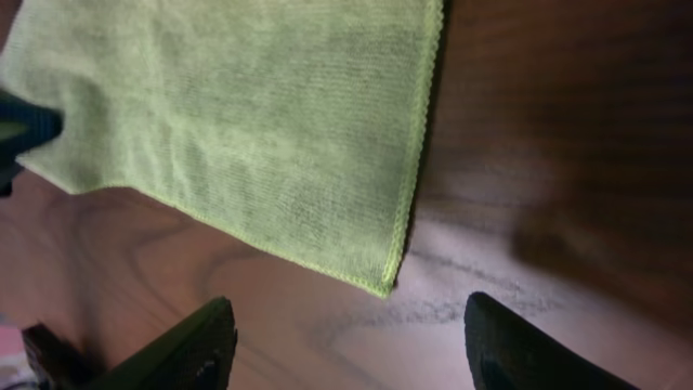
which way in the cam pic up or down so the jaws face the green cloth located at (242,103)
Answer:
up
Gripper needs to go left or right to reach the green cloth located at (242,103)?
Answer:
left
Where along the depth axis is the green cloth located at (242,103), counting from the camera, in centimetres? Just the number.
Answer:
15.6
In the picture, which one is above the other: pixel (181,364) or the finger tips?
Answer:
the finger tips
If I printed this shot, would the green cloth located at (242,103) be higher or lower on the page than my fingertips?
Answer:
higher
